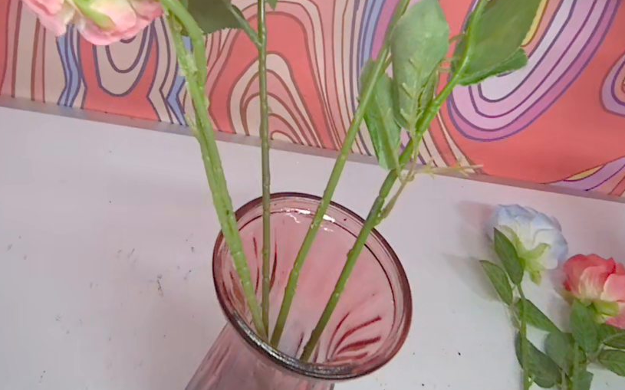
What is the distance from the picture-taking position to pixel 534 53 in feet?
2.149

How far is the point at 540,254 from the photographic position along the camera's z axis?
23.69 inches

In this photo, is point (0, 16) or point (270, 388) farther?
point (0, 16)

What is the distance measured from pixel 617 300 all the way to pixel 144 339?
47.6 cm

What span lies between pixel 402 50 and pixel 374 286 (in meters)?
0.114

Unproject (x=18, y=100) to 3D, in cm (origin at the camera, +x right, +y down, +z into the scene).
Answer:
(-36.0, -10.9, 59.8)

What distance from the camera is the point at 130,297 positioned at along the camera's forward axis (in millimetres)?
458

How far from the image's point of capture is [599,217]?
752mm

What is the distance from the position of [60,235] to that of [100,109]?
20.6cm

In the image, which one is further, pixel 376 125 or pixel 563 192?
pixel 563 192

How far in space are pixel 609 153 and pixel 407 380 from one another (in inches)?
19.69

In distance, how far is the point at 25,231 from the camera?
469mm

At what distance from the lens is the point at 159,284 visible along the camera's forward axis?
1.555ft

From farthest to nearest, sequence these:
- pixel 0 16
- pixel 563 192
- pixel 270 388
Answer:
pixel 563 192 → pixel 0 16 → pixel 270 388

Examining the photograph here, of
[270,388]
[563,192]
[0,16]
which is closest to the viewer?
[270,388]

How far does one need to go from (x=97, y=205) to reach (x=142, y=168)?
71mm

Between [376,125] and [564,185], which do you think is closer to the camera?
[376,125]

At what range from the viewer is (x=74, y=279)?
0.453m

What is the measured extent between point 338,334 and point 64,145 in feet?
1.362

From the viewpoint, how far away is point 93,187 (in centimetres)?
52.8

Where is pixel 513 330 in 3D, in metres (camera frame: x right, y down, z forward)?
(0.206, 0.128, 0.563)

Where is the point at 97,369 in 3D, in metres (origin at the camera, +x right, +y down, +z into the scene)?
(-0.171, 0.127, 0.409)

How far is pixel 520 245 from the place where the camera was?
60.1 cm
